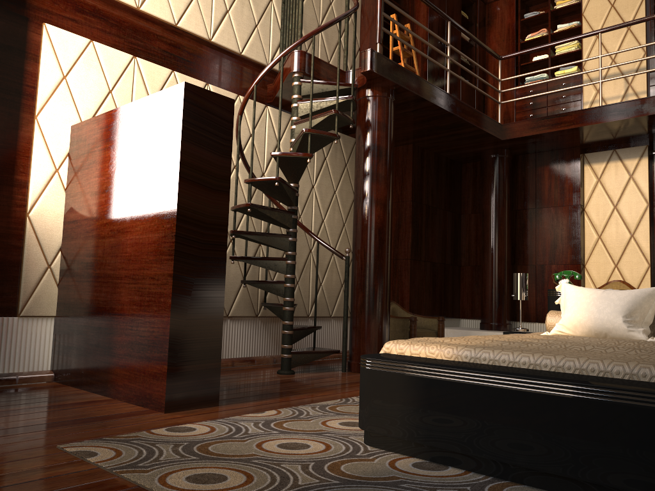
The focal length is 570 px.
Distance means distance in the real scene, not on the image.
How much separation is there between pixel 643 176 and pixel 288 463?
5070mm

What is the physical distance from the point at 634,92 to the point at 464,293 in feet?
8.87

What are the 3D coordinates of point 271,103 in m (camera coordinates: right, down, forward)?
(-0.48, -1.22, 4.88)

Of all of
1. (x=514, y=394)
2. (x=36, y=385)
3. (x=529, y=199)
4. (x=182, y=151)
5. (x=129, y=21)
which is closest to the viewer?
(x=514, y=394)

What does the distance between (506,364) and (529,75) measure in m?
5.66

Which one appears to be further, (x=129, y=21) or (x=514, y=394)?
(x=129, y=21)

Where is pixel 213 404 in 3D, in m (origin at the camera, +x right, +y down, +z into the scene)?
(-0.55, 0.77, 2.76)

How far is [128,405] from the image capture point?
273cm

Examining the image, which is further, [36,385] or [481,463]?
[36,385]

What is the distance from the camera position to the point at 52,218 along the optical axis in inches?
134

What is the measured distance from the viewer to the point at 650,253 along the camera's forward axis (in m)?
5.41

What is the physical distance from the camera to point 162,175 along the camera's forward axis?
2.76 m

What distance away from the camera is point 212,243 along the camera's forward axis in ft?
9.16

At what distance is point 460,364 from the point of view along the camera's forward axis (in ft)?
6.53

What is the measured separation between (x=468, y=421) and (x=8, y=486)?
1.35 meters

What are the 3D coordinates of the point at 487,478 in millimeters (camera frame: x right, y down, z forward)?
(492, 716, 1742)

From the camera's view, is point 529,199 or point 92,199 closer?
point 92,199

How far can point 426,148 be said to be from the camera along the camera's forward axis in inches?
241

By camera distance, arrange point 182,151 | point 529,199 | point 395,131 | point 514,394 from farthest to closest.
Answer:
point 529,199, point 395,131, point 182,151, point 514,394

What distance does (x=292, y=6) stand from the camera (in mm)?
4615

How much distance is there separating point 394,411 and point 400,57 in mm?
4219

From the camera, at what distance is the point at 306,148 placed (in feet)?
13.1

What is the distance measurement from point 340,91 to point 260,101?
0.83 m
